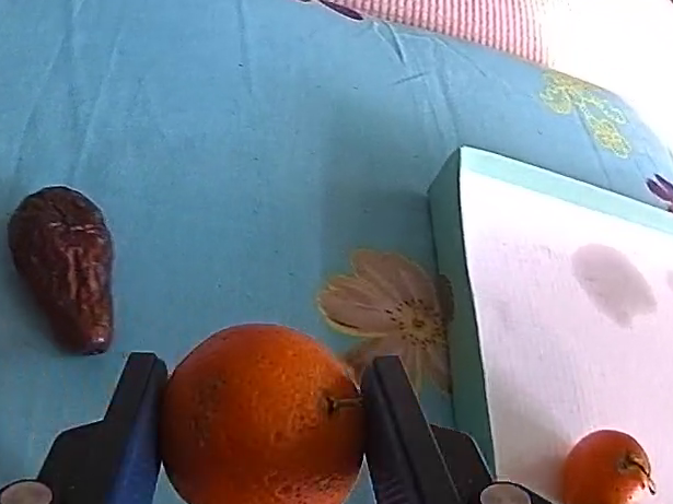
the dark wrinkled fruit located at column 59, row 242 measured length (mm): 51
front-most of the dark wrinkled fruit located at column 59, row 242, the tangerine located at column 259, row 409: tangerine
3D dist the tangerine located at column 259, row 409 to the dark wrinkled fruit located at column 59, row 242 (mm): 118
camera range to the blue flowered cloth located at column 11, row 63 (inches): 10.8
